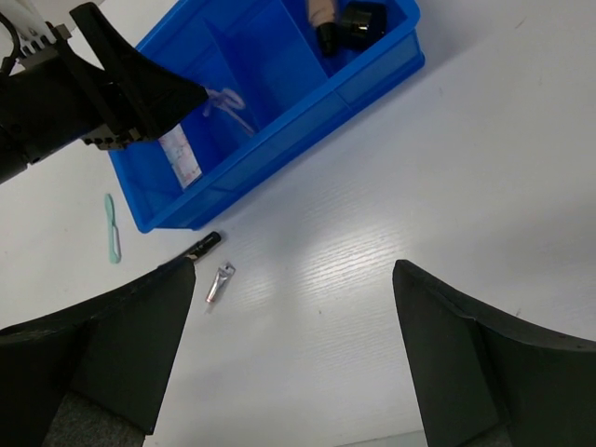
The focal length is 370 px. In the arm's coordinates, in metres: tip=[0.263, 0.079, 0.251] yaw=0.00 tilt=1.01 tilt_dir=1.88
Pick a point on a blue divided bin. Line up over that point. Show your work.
Blue divided bin: pixel (251, 47)
Where the gripper would land: (408, 255)
Gap right in the image ~ -0.179 m
Gap up in the image ~ 0.251 m
Image right, in the arm's axes = (cos(yaw), sin(yaw)) = (cos(0.00), sin(0.00)) = (1.000, 0.000)
Image up, in the arm's axes = (-sin(yaw), cos(yaw)) = (0.000, 1.000)
Move = gap right * image right + gap up * image up = -0.179 * (1.000, 0.000) + 0.251 * (0.000, 1.000) = (-0.179, 0.251) m
New position = tip + move = (0.263, 0.079) + (-0.179, 0.251) = (0.084, 0.330) m
Length of the move = sqrt((-0.179)**2 + 0.251**2) = 0.308 m
Lined up to begin with (within 0.02 m)? 0.308 >= 0.02, so no
